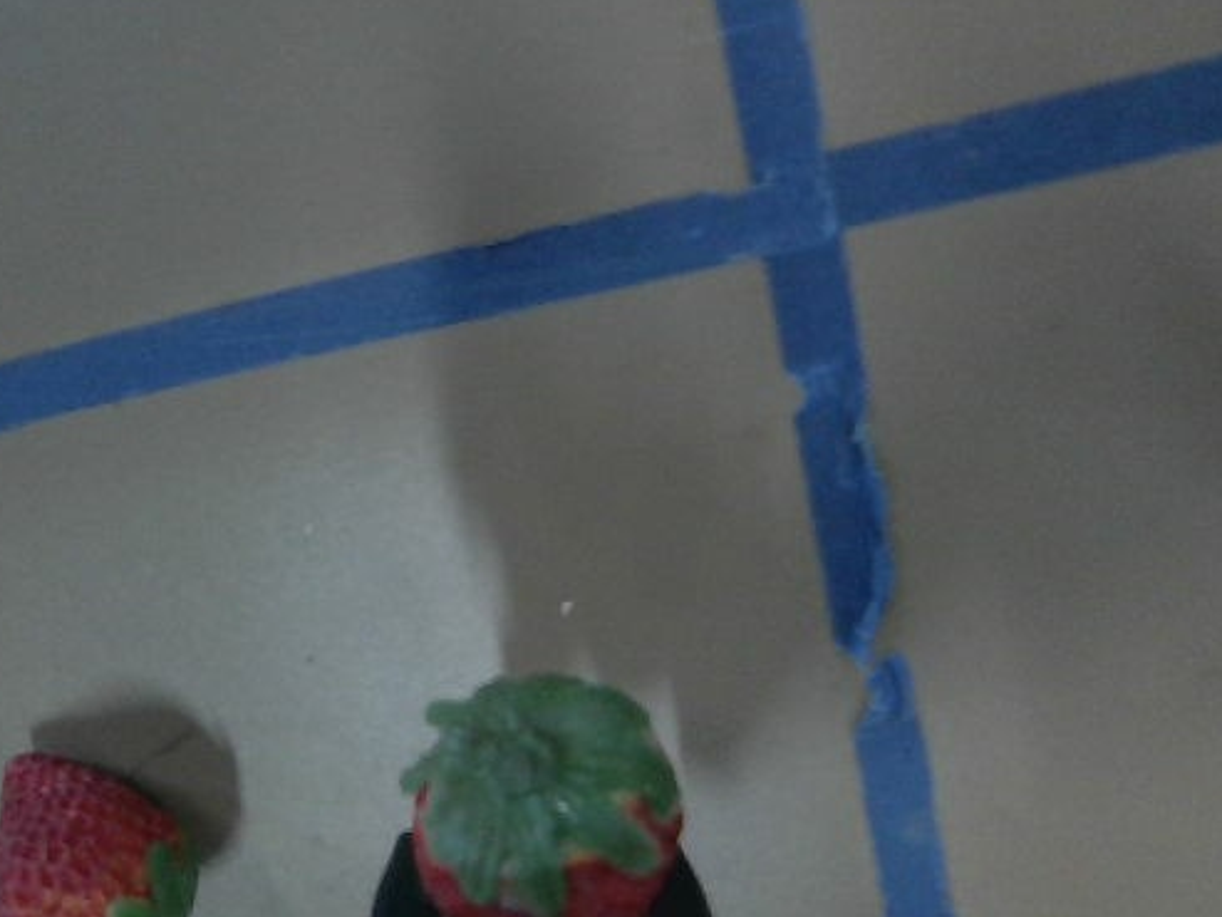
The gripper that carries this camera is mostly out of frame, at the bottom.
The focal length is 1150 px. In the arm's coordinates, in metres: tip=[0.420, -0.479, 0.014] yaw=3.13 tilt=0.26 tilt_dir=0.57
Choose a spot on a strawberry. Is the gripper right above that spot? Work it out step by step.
Strawberry: at (544, 821)
Going straight down, the gripper lands at: (548, 829)
Offset right in the picture ≈ 0.005 m
Offset up in the picture ≈ 0.025 m
Picture right, in the arm's axes = (cos(yaw), sin(yaw)) = (cos(3.13), sin(3.13)) = (-1.000, 0.012)
Picture up, in the arm's axes = (-sin(yaw), cos(yaw)) = (-0.012, -1.000)
Move = offset right * picture right + offset up * picture up = 0.005 * (-1.000, 0.012) + 0.025 * (-0.012, -1.000) = (-0.005, -0.025) m
New position = tip + move = (0.420, -0.479) + (-0.005, -0.025) = (0.415, -0.504) m
Length of the move = sqrt((-0.005)^2 + (-0.025)^2) = 0.025 m
Lined up (within 0.02 m)? 0.025 >= 0.02, so no
